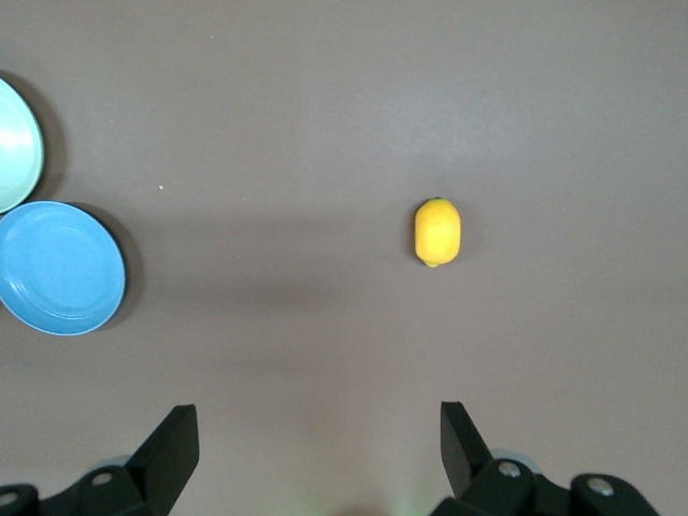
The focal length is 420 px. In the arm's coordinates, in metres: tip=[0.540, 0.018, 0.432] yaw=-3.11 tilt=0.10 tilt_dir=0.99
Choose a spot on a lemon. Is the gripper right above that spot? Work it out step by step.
Lemon: at (438, 219)
Spot straight below the gripper: (353, 241)
Gap right in the picture ≈ 0.107 m
Gap up in the picture ≈ 0.035 m
Picture right, in the arm's axes = (cos(yaw), sin(yaw)) = (cos(-3.11), sin(-3.11)) = (-1.000, -0.032)
Picture up, in the arm's axes = (-sin(yaw), cos(yaw)) = (0.032, -1.000)
Move = gap right × picture right + gap up × picture up = 0.107 × (-1.000, -0.032) + 0.035 × (0.032, -1.000) = (-0.106, -0.038) m
Goal = tip + move = (0.540, 0.018) + (-0.106, -0.038) = (0.434, -0.020) m
Length of the move = √((-0.106)² + (-0.038)²) = 0.113 m
Lined up (within 0.02 m)? 0.113 ≥ 0.02, so no
